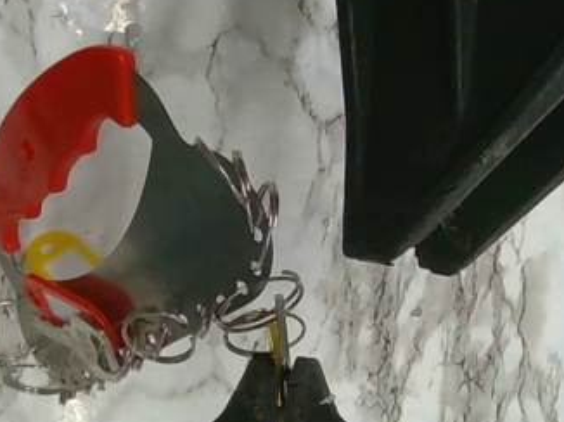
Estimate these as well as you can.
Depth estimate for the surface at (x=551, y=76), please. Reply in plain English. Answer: The surface at (x=551, y=76) lies at roughly 11.8 centimetres from the camera.
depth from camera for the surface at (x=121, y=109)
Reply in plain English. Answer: The estimated depth of the surface at (x=121, y=109) from the camera is 17.5 centimetres.
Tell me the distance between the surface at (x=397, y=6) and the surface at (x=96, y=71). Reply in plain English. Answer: Straight-line distance, the surface at (x=397, y=6) to the surface at (x=96, y=71): 7.8 centimetres.
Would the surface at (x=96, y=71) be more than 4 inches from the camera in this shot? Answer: yes
